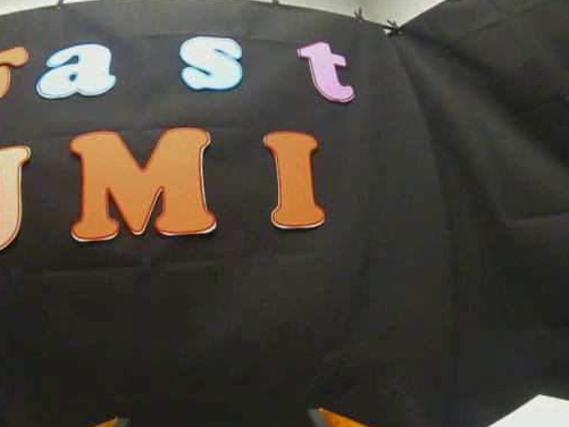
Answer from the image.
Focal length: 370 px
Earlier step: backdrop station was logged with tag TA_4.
**Question:** What's the range from the camera to the black cloth wall seen at (182, 349), in m? Just the number.
**Answer:** 0.97

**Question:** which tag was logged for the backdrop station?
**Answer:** The backdrop station was logged with tag TA_4.

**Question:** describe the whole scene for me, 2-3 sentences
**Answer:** A wrinkled black sheet fills most of the view, clipped up along its top edge with a pale surface behind it. Two rows of cutout letters are on it, with blue, pink and orange ones in view and some cut off at the left. Two orange and dark tips, probably the gripper's, poke in at the bottom, and a white corner of something shows at the lower right.

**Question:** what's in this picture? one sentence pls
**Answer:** A black cloth-like backdrop with colorful cutout letters stuck on it, with orange and dark tips showing at the bottom edge.

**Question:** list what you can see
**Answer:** Black sheet, cutout letters, small clips along the top, two orange and dark tips at the bottom and a white object at the lower right.

